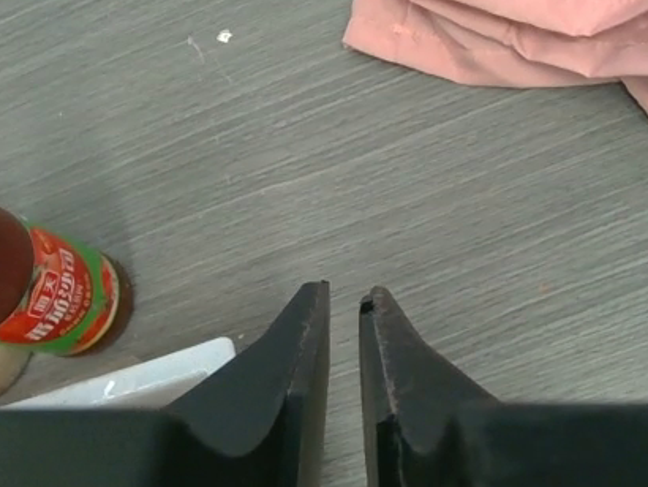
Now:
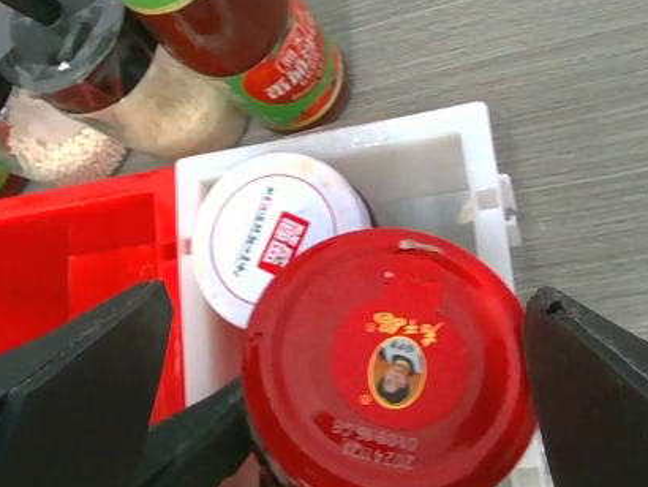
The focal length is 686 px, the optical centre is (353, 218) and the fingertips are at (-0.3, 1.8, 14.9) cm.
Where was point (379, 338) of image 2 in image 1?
out of view
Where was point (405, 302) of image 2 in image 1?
out of view
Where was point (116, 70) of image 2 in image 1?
out of view
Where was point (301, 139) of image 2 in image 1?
[56, 394]
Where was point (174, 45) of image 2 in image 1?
out of view
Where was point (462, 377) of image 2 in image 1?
out of view
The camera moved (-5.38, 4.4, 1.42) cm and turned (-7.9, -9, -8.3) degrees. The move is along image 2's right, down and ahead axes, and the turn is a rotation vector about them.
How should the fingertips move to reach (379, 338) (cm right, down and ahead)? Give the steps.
Match in image 1: out of view, so can't triangulate
Depth ≈ 14.6 cm
Right of the camera = (x − centre x) × depth ÷ focal length = (379 − 353) × 14.6 ÷ 686 = 0.6 cm
Down from the camera = (y − centre y) × depth ÷ focal length = (338 − 218) × 14.6 ÷ 686 = 2.6 cm
From the fingertips = (right, down, depth) − fingertips = (0.6, 2.6, 14.6) − (-0.3, 1.8, 14.9) = (0.9, 0.8, -0.3) cm
Would closing now pinch that exact spot? yes
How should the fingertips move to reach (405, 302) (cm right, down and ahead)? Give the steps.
Match in image 1: out of view, so can't triangulate
Depth ≈ 14.9 cm
Right of the camera = (x − centre x) × depth ÷ focal length = (405 − 353) × 14.9 ÷ 686 = 1.1 cm
Down from the camera = (y − centre y) × depth ÷ focal length = (302 − 218) × 14.9 ÷ 686 = 1.8 cm
From the fingertips = (right, down, depth) − fingertips = (1.1, 1.8, 14.9) − (-0.3, 1.8, 14.9) = (1.4, 0.0, 0.0) cm
Would closing now pinch that exact spot? yes
